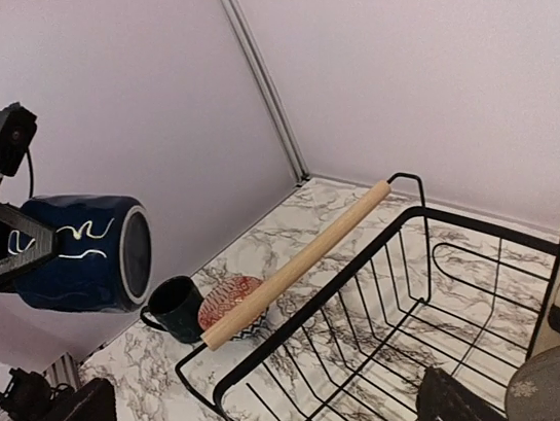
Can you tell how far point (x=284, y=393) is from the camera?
Roughly 42.1 centimeters.

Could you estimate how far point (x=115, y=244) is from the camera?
That's 20.1 centimeters.

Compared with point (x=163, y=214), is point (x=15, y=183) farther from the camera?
no

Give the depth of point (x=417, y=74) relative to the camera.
About 51.7 centimeters.

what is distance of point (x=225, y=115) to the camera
The camera is 78.0 centimeters from point (x=225, y=115).

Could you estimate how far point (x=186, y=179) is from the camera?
That's 74.8 centimeters.

